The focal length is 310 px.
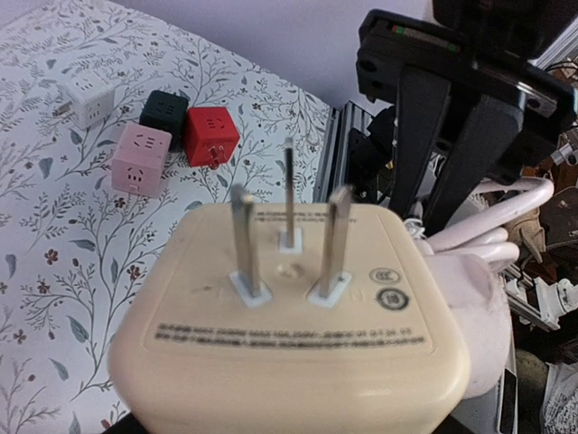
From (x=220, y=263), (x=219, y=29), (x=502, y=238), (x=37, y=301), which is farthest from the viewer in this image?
(x=219, y=29)

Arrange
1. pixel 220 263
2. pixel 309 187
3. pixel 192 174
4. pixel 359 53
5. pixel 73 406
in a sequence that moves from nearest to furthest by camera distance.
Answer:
pixel 220 263 < pixel 359 53 < pixel 73 406 < pixel 192 174 < pixel 309 187

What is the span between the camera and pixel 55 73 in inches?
14.42

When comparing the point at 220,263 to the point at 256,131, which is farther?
the point at 256,131

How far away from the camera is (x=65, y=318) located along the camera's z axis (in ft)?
0.789

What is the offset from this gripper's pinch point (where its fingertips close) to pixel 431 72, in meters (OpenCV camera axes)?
(0.055, -0.106, 0.008)

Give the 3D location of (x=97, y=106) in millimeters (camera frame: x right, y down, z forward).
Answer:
(-249, -141, 340)

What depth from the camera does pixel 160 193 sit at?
0.365 meters

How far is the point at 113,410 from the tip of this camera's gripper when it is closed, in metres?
0.247

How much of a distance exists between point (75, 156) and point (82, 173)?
29mm

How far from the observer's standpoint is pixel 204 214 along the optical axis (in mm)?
72

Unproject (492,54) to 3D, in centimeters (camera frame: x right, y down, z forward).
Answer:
(8.2, -6.2, 9.2)

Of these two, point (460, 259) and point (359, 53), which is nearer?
point (460, 259)

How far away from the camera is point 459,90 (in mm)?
98

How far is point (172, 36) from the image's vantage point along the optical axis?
1.786ft

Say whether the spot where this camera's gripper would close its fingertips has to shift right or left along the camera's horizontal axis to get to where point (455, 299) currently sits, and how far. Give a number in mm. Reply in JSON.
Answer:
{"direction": "right", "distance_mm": 34}

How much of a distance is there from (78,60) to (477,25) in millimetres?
571

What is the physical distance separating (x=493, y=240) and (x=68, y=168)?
41.6 cm

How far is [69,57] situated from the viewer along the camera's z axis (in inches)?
15.57

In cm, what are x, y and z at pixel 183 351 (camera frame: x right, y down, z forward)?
(-1.4, 1.8, 3.7)

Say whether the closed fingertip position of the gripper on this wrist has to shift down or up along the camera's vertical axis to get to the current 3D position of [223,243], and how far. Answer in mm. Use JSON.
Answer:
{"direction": "up", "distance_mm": 47}

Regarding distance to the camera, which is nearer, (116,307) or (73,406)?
(73,406)

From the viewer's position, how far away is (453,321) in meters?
0.041

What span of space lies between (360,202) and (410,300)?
1.602ft

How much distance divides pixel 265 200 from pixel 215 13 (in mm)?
456

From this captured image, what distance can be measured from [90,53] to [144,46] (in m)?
0.107

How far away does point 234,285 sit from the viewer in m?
0.049
